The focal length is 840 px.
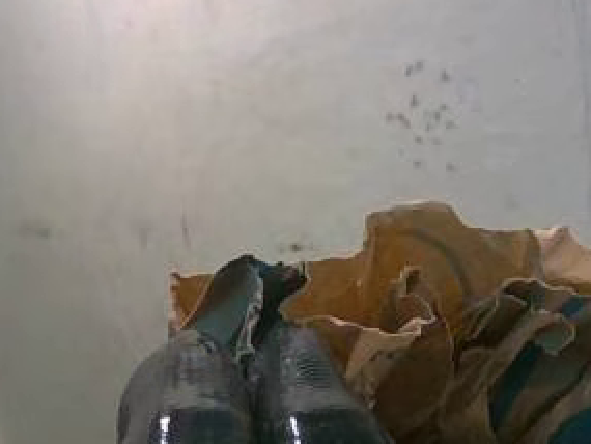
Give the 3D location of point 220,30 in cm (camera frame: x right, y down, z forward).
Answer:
(-9.9, -24.2, 110.4)

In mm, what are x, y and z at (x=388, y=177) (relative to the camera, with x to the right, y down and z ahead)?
(102, -47, 987)

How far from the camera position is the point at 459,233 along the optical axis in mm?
115

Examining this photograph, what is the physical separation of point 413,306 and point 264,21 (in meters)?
0.979

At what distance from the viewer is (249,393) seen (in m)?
0.083

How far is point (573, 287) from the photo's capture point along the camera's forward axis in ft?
0.382

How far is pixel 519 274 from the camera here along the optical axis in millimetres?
114

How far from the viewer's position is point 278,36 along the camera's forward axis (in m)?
1.048

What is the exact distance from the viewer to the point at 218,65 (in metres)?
1.119

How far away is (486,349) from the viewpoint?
0.374 feet

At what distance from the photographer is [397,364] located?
111mm

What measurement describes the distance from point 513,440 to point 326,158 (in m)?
0.929

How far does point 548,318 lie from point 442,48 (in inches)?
33.32

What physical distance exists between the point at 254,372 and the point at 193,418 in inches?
0.88

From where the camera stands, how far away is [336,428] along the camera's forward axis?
0.070 meters

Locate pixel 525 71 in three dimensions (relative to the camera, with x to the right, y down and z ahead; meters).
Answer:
(0.221, -0.144, 0.882)
